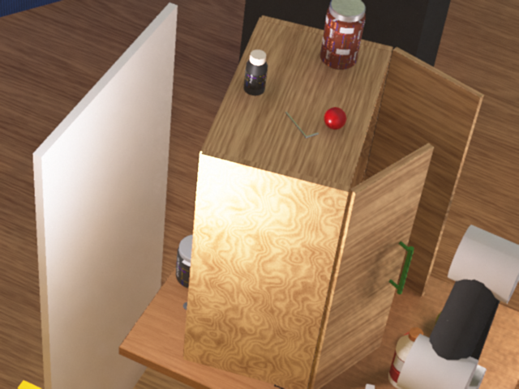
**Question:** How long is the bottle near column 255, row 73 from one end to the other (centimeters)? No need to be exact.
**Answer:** 9 centimetres.

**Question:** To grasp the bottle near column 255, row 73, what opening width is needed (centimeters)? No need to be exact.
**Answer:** 4 centimetres.

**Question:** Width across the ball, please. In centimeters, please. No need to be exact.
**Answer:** 4 centimetres.

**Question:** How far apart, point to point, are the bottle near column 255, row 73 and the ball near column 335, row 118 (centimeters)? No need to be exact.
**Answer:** 18 centimetres.

